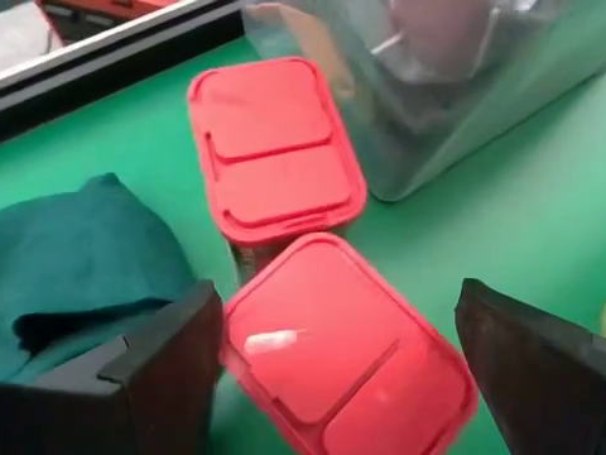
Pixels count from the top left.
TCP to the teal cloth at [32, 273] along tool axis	3.5 centimetres
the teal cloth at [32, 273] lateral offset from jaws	Left: 10.6 centimetres
